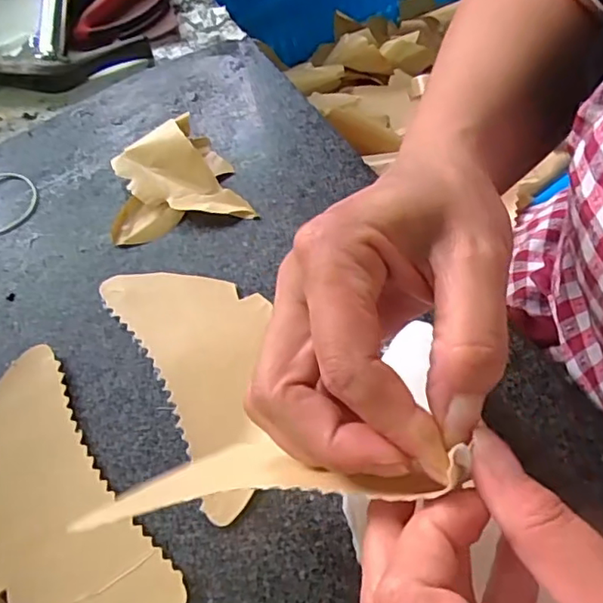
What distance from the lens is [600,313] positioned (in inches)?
9.38

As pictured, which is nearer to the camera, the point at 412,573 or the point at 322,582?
the point at 412,573

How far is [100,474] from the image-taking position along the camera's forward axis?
0.927ft

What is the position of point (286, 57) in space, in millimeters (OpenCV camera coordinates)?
(-21, -336, 789)

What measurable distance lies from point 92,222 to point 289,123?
0.146 metres

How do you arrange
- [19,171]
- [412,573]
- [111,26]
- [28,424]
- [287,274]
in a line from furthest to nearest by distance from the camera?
[111,26] → [19,171] → [28,424] → [287,274] → [412,573]

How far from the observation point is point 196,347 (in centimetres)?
31.1

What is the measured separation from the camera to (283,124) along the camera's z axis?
1.290 ft

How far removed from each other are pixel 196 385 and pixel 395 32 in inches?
21.89

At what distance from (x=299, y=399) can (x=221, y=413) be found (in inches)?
4.79

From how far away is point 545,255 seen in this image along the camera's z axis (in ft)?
1.301

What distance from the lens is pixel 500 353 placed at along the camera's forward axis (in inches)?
6.90

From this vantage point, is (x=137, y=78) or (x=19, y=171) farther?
(x=137, y=78)

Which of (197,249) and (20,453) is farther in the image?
(197,249)

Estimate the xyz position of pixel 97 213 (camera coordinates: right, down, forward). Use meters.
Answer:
(-0.131, -0.056, 0.365)

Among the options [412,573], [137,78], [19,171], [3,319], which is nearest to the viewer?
[412,573]

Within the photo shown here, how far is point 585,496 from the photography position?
10.64 inches

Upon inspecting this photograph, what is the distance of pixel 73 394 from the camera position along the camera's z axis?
307 millimetres

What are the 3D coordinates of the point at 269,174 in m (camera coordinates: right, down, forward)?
(-0.021, -0.082, 0.372)

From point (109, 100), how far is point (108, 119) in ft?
0.071

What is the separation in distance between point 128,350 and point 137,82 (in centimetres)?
21.6

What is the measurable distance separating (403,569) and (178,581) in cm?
14.3

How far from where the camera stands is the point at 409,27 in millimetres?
685
